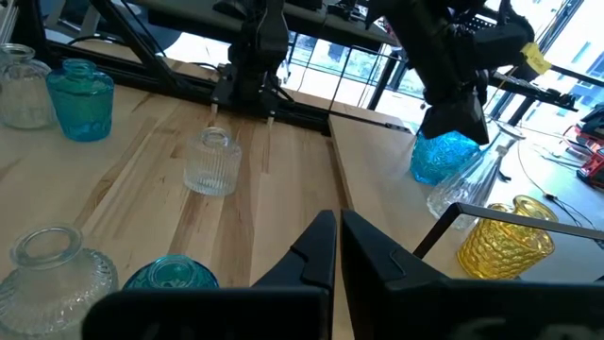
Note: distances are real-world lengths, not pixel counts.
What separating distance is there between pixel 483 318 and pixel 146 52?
0.617m

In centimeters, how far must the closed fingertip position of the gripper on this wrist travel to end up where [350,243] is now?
2.7

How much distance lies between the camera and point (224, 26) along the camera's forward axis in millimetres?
860

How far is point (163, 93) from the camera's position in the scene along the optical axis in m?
0.569

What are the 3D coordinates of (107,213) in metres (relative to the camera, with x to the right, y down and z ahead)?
(-0.221, 0.047, 0.332)

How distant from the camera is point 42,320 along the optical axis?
0.161 m

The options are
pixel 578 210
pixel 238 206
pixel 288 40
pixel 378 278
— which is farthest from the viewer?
pixel 578 210

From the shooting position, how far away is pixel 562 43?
3581 millimetres

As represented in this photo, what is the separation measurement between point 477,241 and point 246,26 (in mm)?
471

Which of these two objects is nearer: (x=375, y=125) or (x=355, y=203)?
(x=355, y=203)

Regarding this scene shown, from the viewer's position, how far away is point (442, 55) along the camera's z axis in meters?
0.322

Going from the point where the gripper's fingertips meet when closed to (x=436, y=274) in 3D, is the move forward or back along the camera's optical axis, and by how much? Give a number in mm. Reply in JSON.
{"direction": "back", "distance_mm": 47}

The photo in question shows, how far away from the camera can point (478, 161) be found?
395mm

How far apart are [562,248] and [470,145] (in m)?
0.307

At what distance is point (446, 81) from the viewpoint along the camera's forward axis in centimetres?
33.2

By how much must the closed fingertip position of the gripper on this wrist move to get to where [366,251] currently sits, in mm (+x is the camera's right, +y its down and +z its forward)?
(3, 0, -38)

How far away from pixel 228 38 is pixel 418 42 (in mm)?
707

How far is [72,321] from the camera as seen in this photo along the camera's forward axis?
0.550 ft

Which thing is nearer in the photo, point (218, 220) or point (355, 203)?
point (218, 220)

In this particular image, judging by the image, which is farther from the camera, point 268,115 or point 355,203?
point 268,115

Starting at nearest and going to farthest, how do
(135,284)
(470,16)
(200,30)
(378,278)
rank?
(378,278), (135,284), (470,16), (200,30)

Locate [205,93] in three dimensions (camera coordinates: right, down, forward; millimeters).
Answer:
(-196, -148, 579)

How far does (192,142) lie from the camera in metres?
0.378

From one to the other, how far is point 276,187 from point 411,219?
0.642 ft

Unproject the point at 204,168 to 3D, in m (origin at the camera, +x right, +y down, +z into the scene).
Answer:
(-0.131, -0.003, 0.382)

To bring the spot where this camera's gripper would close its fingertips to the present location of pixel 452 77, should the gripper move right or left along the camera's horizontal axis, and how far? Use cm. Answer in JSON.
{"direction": "right", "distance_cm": 14.5}

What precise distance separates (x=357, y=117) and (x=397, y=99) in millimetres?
2858
